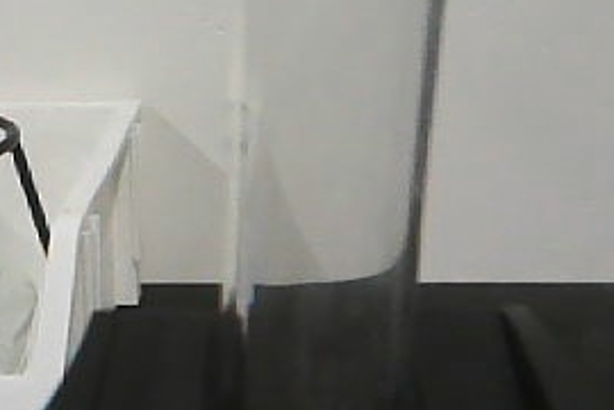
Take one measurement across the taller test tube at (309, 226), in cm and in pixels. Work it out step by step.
True size ≈ 1.7 cm
Endpoints: (239, 225), (417, 230)
Size in pixels = √((417 − 239)² + (230 − 225)²) = 178 px
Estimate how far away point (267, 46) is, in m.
0.101
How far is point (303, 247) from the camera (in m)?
0.103
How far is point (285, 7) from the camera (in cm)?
9.9
